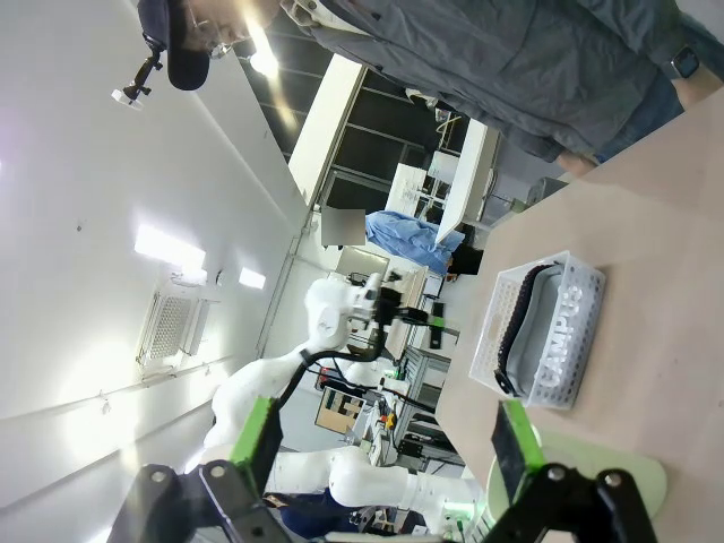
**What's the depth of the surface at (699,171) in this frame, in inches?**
It's about 13.1 in away.

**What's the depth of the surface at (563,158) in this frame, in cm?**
The surface at (563,158) sits about 72.3 cm away.

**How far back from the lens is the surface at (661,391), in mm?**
Roughly 344 mm from the viewpoint.

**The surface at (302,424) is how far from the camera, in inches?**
159.4 in or so.

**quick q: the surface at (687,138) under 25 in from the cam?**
yes

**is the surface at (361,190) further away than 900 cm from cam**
no

